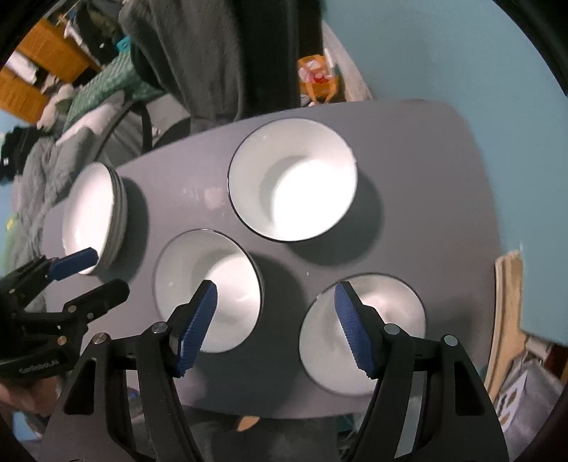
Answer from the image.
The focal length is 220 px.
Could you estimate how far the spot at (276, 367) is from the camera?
Depth: 20.3 cm.
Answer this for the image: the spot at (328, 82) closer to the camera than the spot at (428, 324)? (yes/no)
No.
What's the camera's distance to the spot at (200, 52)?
About 27.0 cm.
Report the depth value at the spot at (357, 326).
Approximately 8.1 cm.
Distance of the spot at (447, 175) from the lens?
Depth: 19.2 cm.
